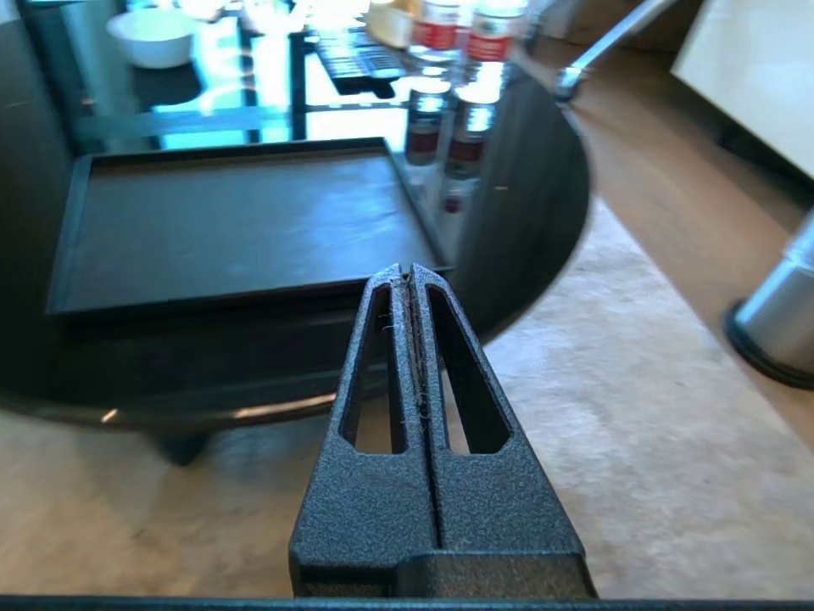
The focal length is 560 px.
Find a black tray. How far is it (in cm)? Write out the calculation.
Position in the image: (212, 227)
Edges: (59, 240), (421, 215)
Span in pixels = sqrt((421 - 59)^2 + (240 - 215)^2) = 363 px
Physical span: about 37.6 cm
Depth = focal length * physical span / span in pixels = 560 * 37.6 / 363 = 58.0 cm
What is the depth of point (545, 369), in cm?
103.8
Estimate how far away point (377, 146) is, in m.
0.706
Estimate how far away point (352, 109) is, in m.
0.774
